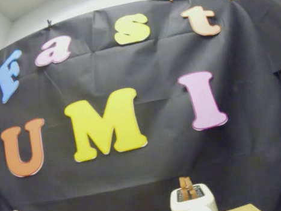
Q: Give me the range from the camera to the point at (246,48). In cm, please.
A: 85.7 centimeters.
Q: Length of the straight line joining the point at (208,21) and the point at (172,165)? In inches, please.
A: Around 34.9 inches.
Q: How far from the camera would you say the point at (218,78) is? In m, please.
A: I'd say 0.833 meters.
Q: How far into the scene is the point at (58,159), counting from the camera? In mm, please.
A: It's about 816 millimeters away.
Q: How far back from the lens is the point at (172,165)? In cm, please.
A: Estimated at 74.9 centimeters.
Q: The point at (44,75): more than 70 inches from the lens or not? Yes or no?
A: No.
